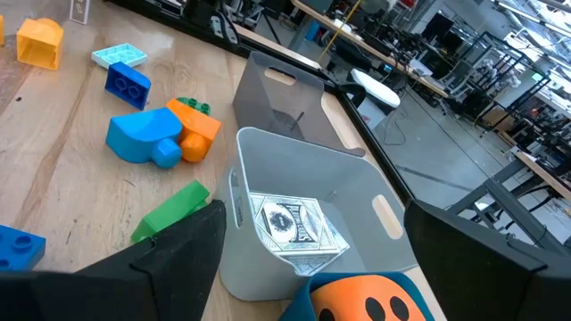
[request] how wide the blue brick at pixel <128, 84> is? No need to be exact.
[reply] 48 mm
[request] wondering how long the orange dotted cube at pixel <40, 32> is
No need to be exact.
[reply] 51 mm
[request] How far from the camera would you say the blue brick at pixel <128, 84> is? No need to be exact.
[reply] 320 mm
[request] Find the distance between the grey bin at pixel <282, 166> and the camera. No need to be exact.
[reply] 322 mm
